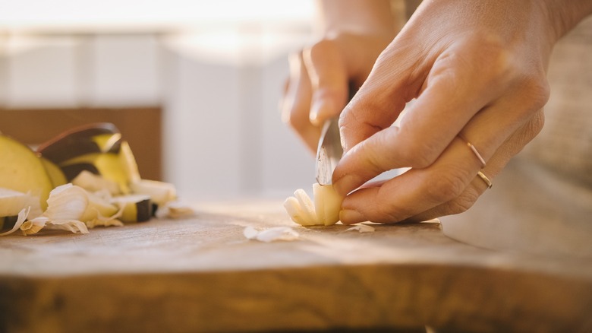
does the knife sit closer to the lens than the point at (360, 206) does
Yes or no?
No
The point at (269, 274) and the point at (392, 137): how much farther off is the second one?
Roughly 52 millimetres
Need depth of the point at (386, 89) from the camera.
Roughly 331 millimetres
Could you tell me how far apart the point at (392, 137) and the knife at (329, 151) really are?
Roughly 83 millimetres
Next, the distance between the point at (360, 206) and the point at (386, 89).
Roughly 49 millimetres
